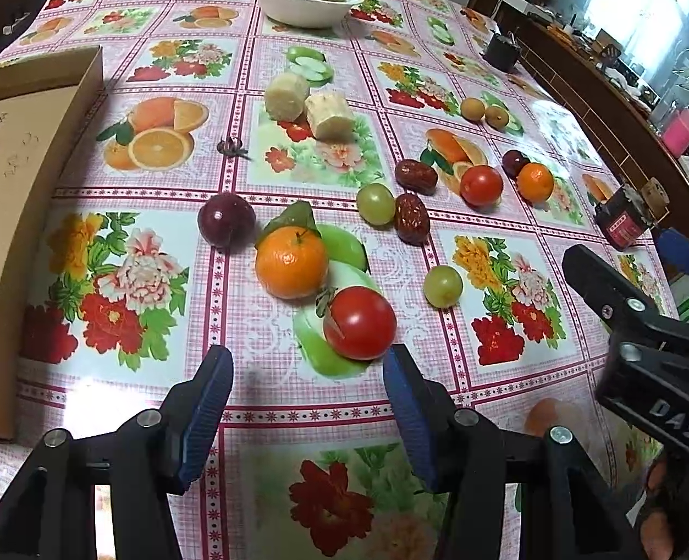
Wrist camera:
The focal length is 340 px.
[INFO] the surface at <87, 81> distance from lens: 6.4 inches.
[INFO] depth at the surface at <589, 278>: 4.3 inches.
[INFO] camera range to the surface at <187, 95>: 8.7 inches.
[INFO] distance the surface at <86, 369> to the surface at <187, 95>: 8.5 inches.
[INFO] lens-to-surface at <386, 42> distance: 14.7 inches.
